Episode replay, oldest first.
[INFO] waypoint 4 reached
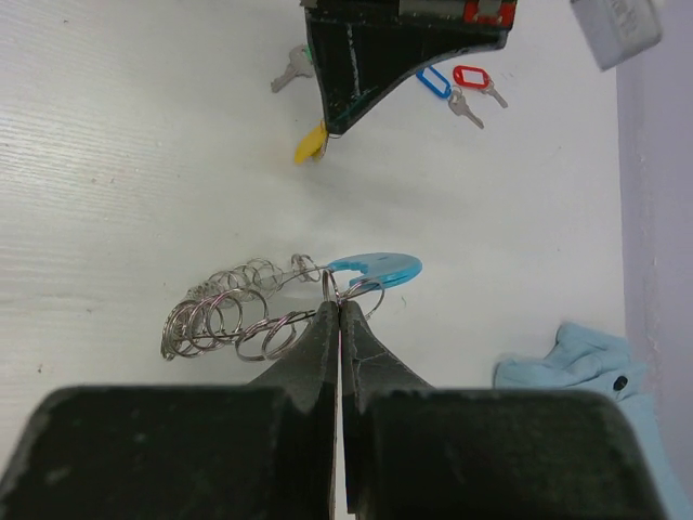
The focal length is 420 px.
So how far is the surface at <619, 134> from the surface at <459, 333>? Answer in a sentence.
The distance is about 16.9 inches.

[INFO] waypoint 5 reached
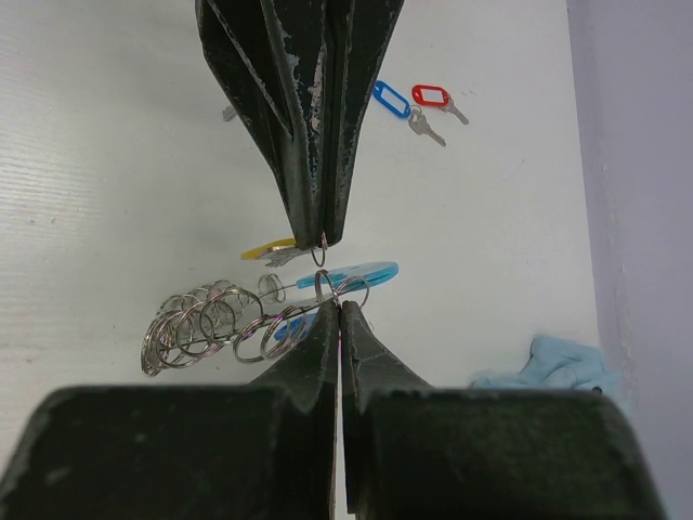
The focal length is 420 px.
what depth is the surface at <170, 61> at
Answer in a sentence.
Its depth is about 11.9 inches.

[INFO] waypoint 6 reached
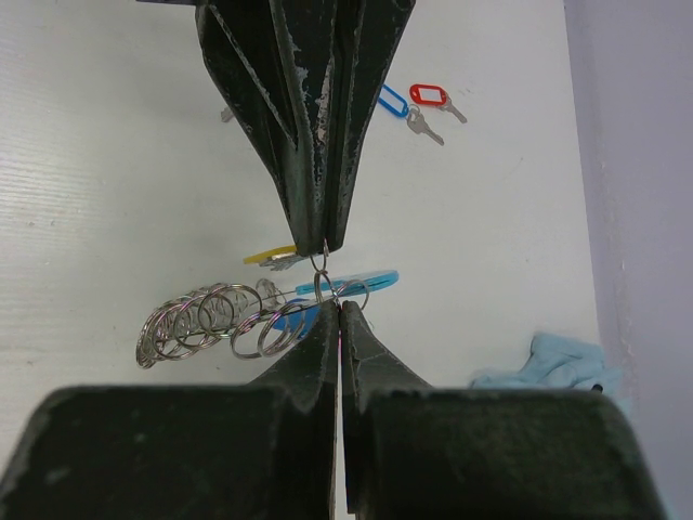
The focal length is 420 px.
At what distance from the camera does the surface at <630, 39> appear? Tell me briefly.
Estimated at 23.1 inches.

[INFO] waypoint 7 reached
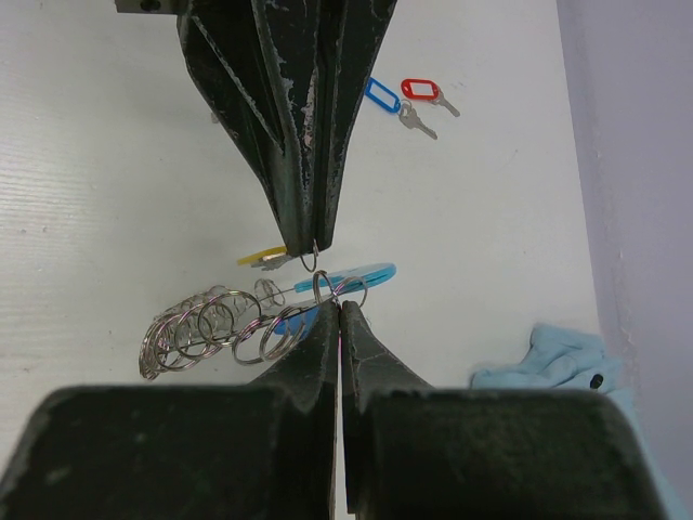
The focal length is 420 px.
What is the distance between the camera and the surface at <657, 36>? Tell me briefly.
Roughly 21.5 inches.

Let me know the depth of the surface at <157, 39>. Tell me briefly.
12.0 inches, roughly.

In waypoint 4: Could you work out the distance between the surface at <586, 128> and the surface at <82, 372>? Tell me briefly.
24.3 inches

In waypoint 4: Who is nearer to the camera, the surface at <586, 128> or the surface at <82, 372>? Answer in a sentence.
The closer one is the surface at <82, 372>.

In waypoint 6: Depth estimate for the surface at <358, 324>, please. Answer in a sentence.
It's roughly 4.7 inches from the lens.

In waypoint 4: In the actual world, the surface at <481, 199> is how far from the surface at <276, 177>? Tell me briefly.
Around 9.0 inches.

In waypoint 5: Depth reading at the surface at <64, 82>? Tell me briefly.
10.4 inches or so.

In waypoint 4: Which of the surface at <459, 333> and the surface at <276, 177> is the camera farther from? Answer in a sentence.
My answer is the surface at <459, 333>.

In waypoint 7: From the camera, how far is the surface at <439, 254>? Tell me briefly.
Approximately 16.8 inches.

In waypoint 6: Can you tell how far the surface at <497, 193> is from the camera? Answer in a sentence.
I'd say 19.4 inches.

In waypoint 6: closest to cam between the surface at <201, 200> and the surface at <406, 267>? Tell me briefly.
Going with the surface at <201, 200>.

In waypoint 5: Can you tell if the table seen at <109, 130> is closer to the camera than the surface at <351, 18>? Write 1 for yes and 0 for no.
0

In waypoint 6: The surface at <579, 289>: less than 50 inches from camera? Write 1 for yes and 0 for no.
1

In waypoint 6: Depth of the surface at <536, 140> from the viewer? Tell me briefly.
Looks like 21.8 inches.

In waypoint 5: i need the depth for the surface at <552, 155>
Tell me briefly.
About 22.4 inches.

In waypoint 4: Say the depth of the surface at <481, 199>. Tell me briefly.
Roughly 17.4 inches.

